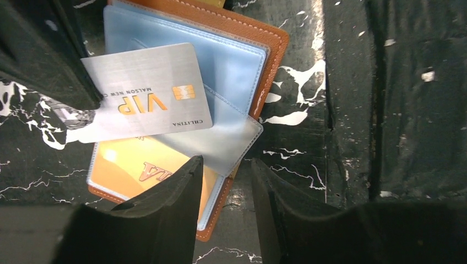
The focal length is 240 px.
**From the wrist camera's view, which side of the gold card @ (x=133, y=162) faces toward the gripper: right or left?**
right

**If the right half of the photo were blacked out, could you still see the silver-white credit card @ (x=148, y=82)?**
yes

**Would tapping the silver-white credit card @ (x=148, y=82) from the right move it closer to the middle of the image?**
no

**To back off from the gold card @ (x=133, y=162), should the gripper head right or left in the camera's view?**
right

